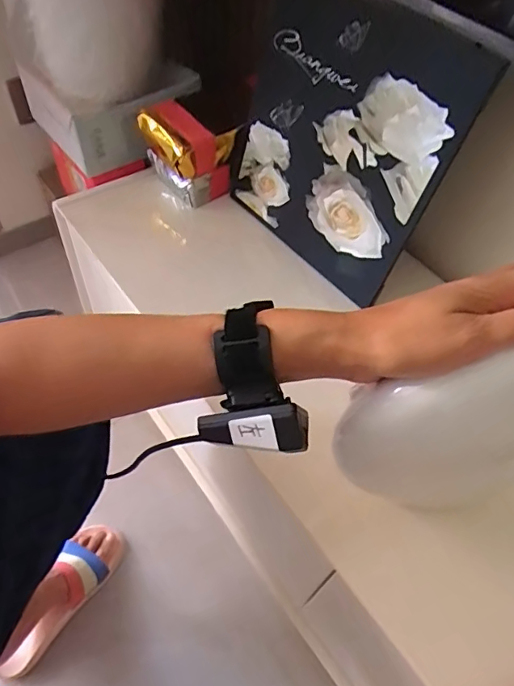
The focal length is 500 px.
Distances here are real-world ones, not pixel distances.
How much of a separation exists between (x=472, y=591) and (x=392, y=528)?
9.0 centimetres

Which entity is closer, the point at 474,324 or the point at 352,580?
the point at 474,324

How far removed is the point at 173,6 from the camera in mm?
799

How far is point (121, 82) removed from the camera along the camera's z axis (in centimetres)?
81.5

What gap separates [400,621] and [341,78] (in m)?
0.591

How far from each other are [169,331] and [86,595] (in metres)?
0.622

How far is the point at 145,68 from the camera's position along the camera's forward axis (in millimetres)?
865

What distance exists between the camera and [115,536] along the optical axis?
79.2 cm

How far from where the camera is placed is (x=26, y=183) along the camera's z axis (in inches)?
45.09

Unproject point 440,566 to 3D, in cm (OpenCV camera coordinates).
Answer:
(17.8, 21.9, 47.9)

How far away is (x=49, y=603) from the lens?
0.680 metres

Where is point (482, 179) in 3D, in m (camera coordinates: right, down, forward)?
(0.244, -0.176, 0.563)

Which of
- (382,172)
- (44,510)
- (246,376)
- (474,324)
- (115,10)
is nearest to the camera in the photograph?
(474,324)

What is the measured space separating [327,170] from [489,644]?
0.550 m

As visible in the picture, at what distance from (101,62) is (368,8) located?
1.420ft

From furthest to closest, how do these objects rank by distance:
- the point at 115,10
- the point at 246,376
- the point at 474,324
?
the point at 115,10 > the point at 246,376 > the point at 474,324

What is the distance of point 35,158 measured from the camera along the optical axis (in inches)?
42.84

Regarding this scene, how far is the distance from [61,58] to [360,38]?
1.577 feet

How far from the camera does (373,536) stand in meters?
0.493

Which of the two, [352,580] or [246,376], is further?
[352,580]

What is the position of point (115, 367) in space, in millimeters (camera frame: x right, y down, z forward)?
(-90, 16, 314)

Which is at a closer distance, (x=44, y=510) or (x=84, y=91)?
(x=44, y=510)

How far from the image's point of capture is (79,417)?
330 millimetres
